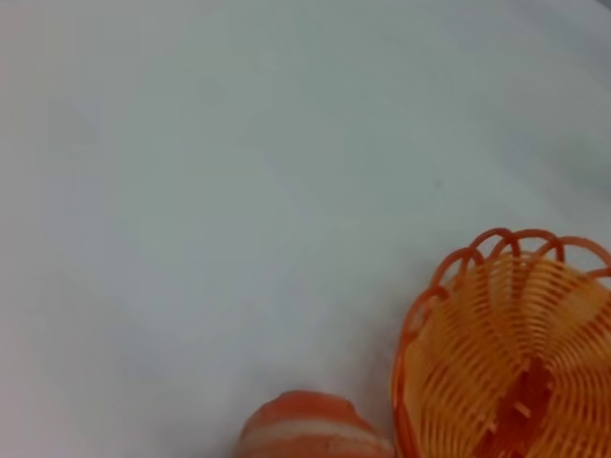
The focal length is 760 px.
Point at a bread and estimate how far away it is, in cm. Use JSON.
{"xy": [312, 451], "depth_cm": 24.2}
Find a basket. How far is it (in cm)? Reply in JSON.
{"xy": [564, 323], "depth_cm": 35.8}
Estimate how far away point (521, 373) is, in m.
0.34
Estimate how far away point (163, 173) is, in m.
0.36
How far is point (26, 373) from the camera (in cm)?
26.7
